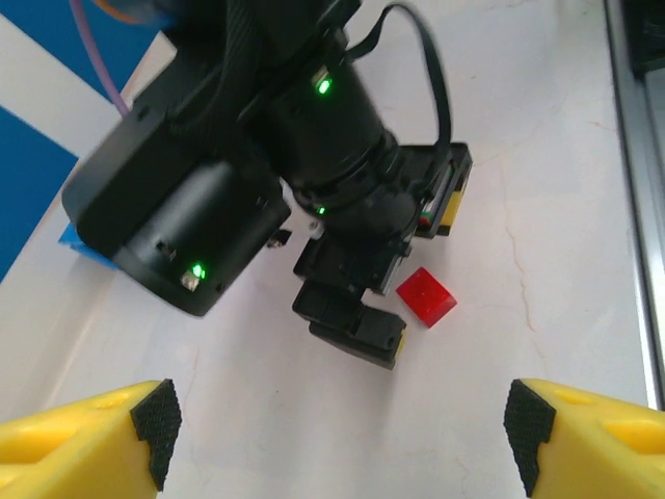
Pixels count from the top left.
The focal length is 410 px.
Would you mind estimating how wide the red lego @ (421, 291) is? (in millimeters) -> ~42mm
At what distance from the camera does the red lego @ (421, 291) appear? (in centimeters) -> ~33.3cm
